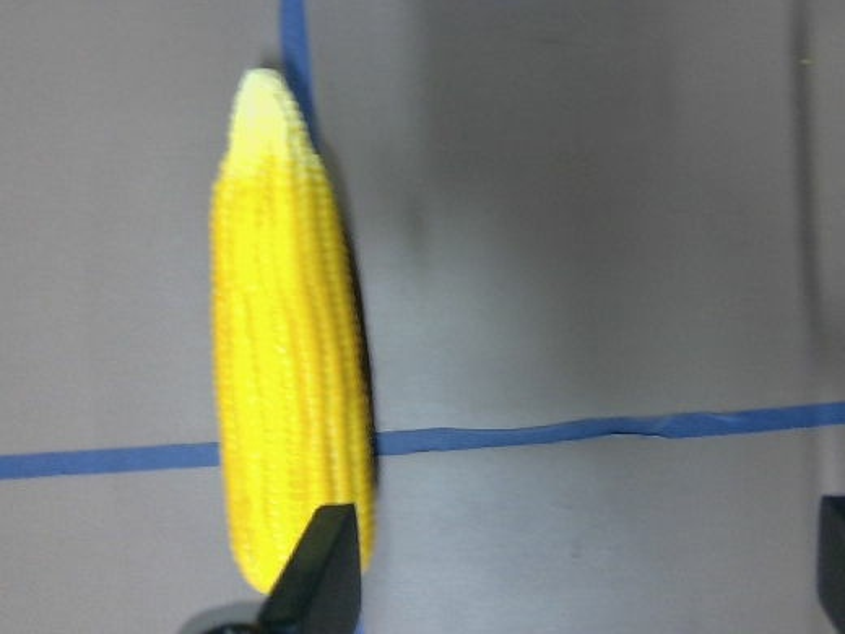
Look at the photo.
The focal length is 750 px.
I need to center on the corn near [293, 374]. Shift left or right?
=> Left
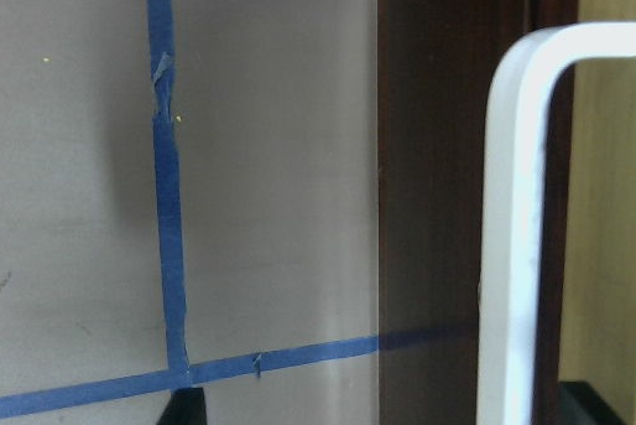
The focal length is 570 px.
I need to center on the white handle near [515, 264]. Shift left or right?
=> Right
